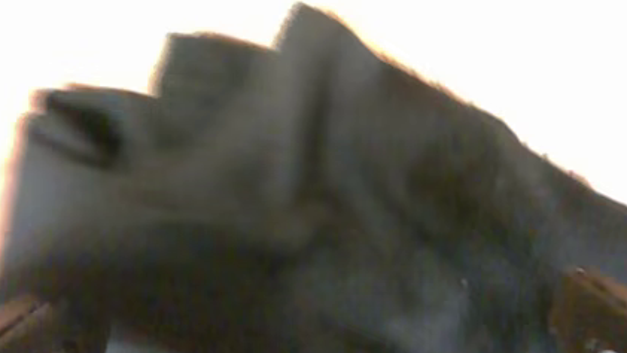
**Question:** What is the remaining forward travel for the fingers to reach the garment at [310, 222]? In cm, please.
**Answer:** Roughly 6.5 centimetres.

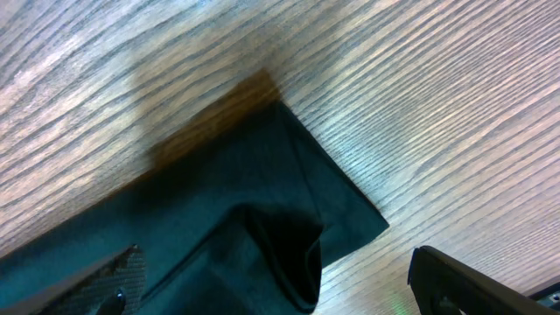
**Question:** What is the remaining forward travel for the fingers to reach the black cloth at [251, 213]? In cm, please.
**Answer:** Roughly 7.2 centimetres.

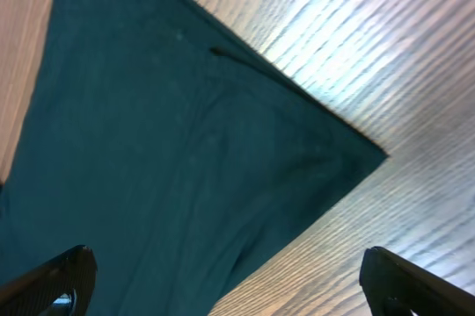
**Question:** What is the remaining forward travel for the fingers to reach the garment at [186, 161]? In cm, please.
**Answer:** Roughly 17.1 centimetres.

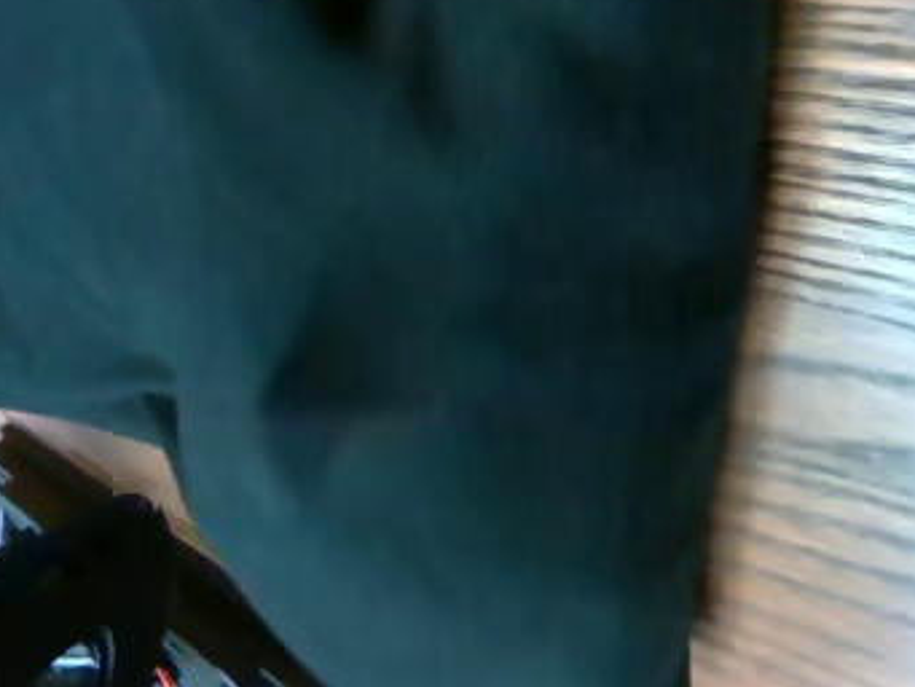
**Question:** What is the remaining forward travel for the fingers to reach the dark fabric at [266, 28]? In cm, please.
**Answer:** Roughly 3.8 centimetres.

